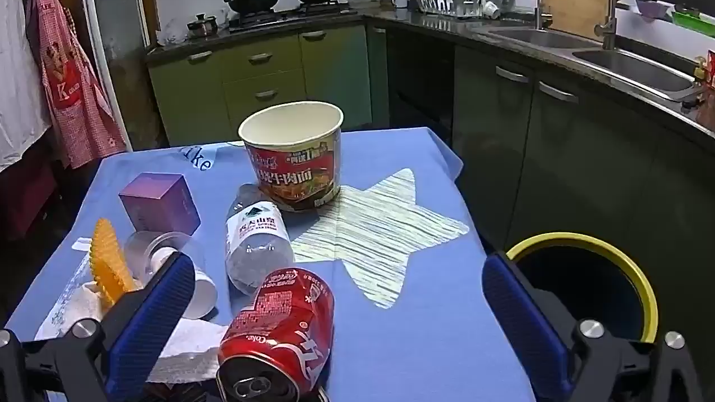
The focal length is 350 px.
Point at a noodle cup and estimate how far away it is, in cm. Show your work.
Position in the image: (293, 156)
Endpoints: (248, 155), (339, 155)
Apparent span = 339 - 248 = 91 px
Actual span: about 11.1 cm
Distance from the camera = focal length * actual span / apparent span = 350 * 11.1 / 91 = 42.7 cm
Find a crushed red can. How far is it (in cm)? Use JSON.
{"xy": [279, 335], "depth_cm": 19.9}
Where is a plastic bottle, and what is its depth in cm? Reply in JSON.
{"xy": [258, 239], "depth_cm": 30.9}
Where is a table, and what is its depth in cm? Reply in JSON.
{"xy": [426, 351], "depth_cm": 25.4}
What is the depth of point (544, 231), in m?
0.904
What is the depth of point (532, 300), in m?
0.075
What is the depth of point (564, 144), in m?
0.762
